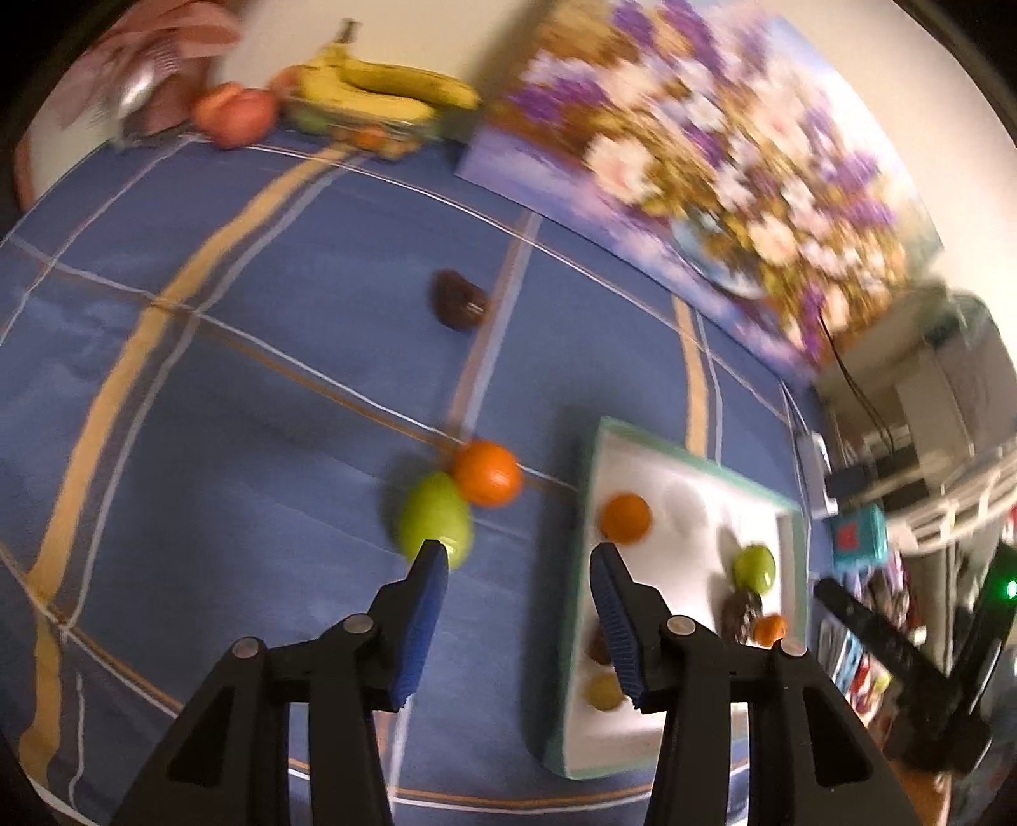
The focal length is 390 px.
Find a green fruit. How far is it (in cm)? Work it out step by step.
Location: (436, 511)
Opposite edges: (402, 512), (471, 525)
Size in the image = √((471 - 402)² + (525 - 512)²) = 70 px
Physical size ≈ 3.3 cm
Distance from the camera = focal length × physical size / size in the image = 390 × 3.3 / 70 = 18.4 cm
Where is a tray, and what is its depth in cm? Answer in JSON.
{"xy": [707, 509], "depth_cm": 30.2}
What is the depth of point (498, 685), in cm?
18.4
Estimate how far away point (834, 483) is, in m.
0.382
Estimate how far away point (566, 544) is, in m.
0.235
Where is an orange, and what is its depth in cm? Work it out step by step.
Location: (485, 471)
Opposite edges: (471, 442), (502, 505)
Size in the image = √((502 - 471)² + (505 - 442)²) = 70 px
Physical size ≈ 3.7 cm
Distance from the camera = focal length × physical size / size in the image = 390 × 3.7 / 70 = 20.6 cm
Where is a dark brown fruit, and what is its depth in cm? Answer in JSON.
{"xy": [461, 302], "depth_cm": 24.1}
